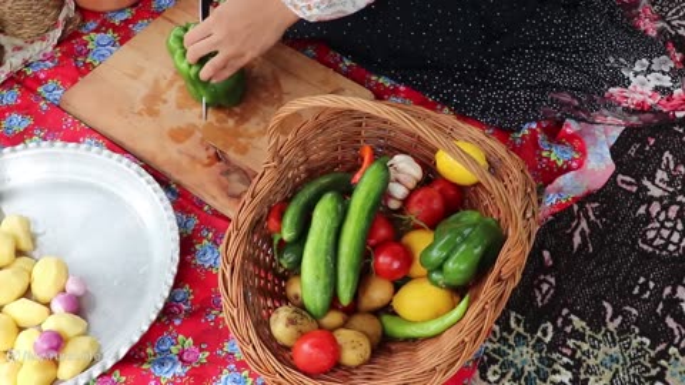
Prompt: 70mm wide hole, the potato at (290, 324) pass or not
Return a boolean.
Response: True

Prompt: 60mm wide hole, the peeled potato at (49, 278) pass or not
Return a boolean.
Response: True

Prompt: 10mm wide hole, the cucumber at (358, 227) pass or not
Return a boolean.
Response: False

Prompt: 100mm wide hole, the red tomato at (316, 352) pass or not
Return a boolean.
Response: True

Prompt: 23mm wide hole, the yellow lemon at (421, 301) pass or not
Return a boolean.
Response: False

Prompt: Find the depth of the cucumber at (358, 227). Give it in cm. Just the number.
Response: 132.5

